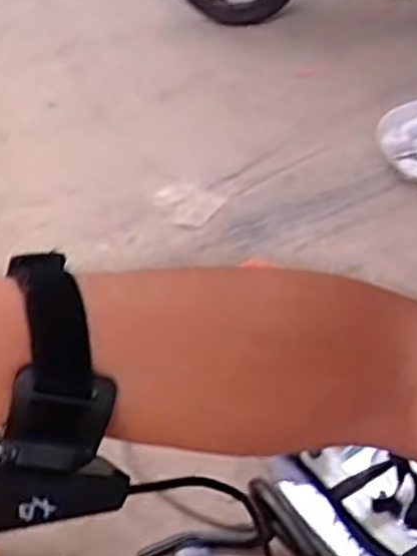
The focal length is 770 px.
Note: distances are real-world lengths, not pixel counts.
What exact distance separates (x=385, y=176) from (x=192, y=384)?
122.9cm

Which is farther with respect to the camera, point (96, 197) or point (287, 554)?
point (96, 197)

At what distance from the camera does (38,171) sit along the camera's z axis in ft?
5.336

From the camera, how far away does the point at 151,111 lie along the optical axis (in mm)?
1788

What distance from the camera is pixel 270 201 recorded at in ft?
4.755

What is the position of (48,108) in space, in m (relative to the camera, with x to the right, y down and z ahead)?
(-0.358, -0.381, 1.763)

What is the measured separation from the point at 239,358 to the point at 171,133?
147.4 centimetres

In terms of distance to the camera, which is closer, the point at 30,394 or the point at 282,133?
the point at 30,394

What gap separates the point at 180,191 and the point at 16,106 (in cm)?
51.5

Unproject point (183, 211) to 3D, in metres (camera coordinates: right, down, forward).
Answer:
(-0.045, -0.124, 1.449)

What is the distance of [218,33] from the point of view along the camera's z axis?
1.994 metres

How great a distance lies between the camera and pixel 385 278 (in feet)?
4.272

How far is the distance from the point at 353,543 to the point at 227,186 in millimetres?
828

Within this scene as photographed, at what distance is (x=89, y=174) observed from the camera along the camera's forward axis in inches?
64.58

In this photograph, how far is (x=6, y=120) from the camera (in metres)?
1.759

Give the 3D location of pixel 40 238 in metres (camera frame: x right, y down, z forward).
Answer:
(-0.311, -0.073, 1.456)

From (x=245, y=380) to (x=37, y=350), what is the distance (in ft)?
0.257

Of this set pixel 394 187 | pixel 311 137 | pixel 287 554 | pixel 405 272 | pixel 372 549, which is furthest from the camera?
pixel 311 137

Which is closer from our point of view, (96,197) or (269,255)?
(269,255)

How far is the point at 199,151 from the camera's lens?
1.669 metres

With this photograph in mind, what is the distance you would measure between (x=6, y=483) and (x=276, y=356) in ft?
0.375

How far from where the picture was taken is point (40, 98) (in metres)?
1.777

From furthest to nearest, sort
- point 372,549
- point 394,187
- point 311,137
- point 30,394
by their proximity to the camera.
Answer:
point 311,137 > point 394,187 > point 372,549 > point 30,394
